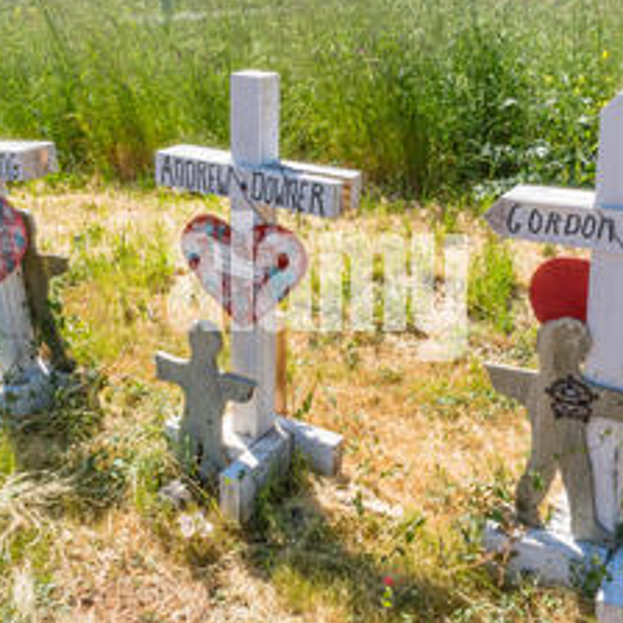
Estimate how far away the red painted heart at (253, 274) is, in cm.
238.9
